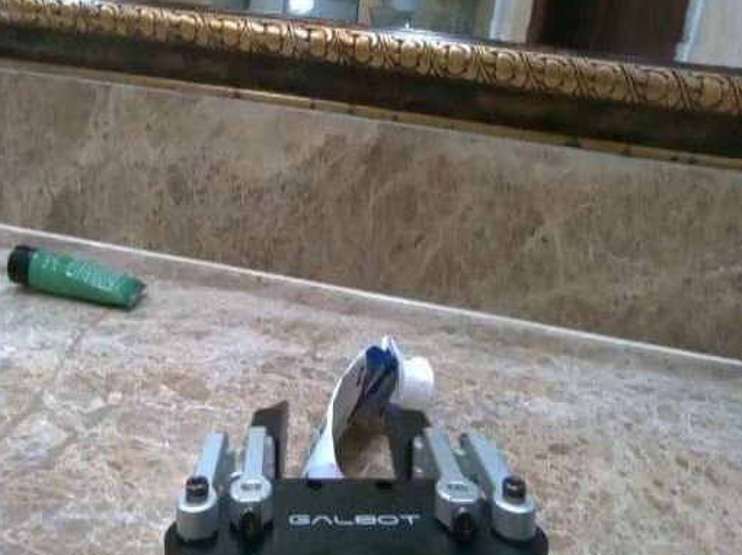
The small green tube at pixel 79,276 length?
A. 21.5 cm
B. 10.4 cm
B.
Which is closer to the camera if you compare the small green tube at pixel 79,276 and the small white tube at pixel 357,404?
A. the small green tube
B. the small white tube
B.
